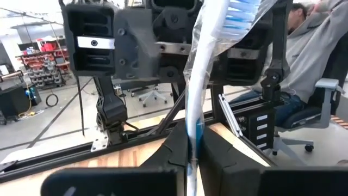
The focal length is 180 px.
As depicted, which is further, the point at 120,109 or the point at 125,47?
the point at 120,109

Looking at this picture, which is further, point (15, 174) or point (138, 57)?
point (15, 174)

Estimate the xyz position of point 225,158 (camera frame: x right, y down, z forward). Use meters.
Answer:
(0.018, 0.021, 0.064)

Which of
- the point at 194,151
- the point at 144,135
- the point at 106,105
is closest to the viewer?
the point at 194,151

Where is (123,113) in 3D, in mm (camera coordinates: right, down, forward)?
(-156, 41, 529)

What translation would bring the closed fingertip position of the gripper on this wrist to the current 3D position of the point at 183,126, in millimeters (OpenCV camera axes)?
(-6, -4, -10)

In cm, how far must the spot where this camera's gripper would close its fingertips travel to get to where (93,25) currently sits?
13.5

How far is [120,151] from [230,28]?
1.859 ft

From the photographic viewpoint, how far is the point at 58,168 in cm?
53.5

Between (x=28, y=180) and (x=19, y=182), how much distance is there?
2.2 centimetres

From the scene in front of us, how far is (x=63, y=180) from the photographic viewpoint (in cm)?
3.5

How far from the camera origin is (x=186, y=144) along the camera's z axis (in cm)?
7.7

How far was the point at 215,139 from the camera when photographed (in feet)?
0.265

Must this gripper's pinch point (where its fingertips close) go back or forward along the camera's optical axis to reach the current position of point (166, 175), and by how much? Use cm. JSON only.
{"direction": "back", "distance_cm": 7.5}

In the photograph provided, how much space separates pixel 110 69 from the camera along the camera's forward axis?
173 millimetres

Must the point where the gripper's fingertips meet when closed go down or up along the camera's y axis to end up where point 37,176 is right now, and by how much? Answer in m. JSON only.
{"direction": "down", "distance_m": 0.206}

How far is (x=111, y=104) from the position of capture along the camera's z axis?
50.9cm

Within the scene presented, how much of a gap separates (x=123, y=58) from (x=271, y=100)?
0.694 metres

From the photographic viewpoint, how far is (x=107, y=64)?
174mm

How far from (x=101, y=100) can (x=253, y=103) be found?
1.902ft

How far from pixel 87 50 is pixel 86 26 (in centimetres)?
2.1

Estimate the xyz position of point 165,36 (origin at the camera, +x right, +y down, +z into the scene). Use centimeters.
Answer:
(-0.9, -6.1, 17.2)

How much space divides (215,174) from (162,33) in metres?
0.142

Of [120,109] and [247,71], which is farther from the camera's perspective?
[120,109]

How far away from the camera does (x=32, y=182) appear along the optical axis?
489 millimetres

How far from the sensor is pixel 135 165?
0.502 m

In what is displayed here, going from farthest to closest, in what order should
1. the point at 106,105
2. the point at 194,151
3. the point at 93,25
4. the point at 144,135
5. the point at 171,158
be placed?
the point at 144,135
the point at 106,105
the point at 93,25
the point at 194,151
the point at 171,158
